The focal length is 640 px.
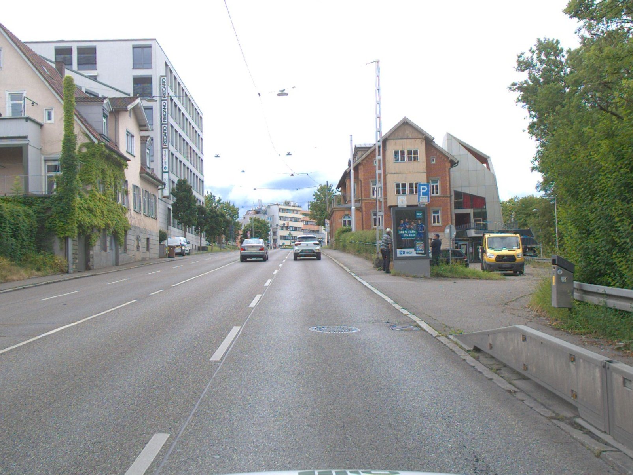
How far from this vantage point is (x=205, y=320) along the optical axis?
11805 millimetres

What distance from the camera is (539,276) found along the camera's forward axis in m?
13.8

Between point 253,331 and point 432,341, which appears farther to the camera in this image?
point 253,331

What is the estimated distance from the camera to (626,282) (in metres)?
10.2

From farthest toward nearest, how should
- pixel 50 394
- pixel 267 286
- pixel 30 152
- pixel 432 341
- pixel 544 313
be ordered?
1. pixel 30 152
2. pixel 267 286
3. pixel 544 313
4. pixel 432 341
5. pixel 50 394

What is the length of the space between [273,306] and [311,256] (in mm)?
26919

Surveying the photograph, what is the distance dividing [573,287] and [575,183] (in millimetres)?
2339

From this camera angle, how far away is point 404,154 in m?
73.2

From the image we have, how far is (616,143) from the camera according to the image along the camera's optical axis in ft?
31.4

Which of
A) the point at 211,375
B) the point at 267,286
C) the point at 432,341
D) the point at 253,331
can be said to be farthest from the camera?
the point at 267,286

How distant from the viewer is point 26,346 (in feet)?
30.2

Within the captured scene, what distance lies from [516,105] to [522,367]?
52157mm

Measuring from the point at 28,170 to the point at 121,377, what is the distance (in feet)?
101

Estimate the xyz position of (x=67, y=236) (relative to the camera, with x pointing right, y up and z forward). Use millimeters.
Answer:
(-12244, 61, 31375)

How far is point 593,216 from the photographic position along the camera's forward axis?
35.2 ft

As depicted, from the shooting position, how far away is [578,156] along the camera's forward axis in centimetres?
1115

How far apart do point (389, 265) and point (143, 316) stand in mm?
14724

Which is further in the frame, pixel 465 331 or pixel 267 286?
pixel 267 286

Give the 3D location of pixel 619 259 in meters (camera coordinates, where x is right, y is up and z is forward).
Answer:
(4.67, -0.33, 9.85)

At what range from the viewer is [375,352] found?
860 centimetres

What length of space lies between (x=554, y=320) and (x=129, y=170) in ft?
123

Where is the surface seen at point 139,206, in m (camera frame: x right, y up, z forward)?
(-12.91, 2.14, 46.50)

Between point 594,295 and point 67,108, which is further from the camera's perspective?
point 67,108
